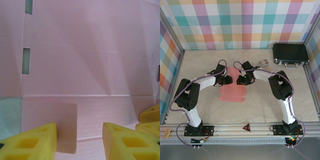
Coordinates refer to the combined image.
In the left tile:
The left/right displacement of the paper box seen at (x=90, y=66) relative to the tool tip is 0.011 meters to the right.
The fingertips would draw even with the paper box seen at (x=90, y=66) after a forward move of 0.047 meters.
